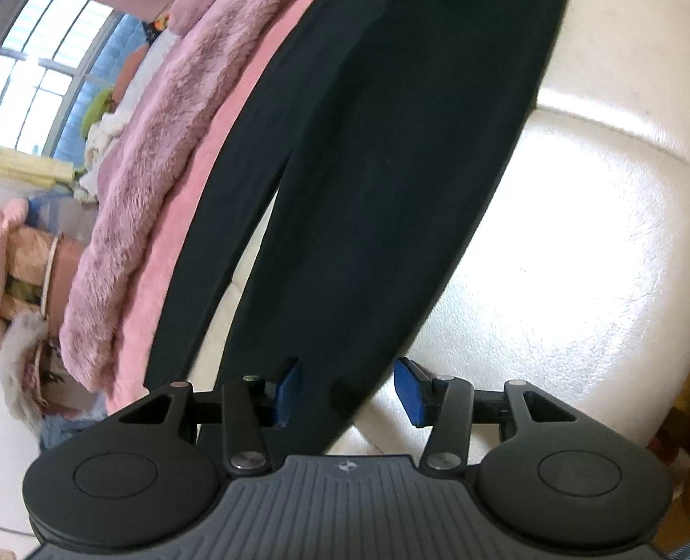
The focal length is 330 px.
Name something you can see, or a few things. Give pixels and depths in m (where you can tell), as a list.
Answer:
- pink sheet (176, 238): 0.408 m
- window (38, 78)

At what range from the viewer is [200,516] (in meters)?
0.042

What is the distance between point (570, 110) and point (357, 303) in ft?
0.462

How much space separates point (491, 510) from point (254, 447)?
50mm

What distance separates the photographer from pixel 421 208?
5.96 inches

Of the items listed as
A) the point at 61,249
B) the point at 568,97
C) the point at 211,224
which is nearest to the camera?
the point at 568,97

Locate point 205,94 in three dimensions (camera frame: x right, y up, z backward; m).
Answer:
(-0.194, 0.260, -0.381)

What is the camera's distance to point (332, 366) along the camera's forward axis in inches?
6.68

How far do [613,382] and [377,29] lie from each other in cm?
26.6

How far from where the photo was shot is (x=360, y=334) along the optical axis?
16.1 cm

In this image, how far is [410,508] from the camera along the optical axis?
0.152 ft

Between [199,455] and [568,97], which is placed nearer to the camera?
[199,455]

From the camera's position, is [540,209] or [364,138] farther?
[364,138]

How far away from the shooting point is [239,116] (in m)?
0.348

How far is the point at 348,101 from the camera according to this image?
204mm

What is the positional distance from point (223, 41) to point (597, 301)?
508 millimetres

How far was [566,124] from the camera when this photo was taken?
0.109 metres

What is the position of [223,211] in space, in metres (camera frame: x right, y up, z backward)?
(-0.119, 0.067, -0.306)
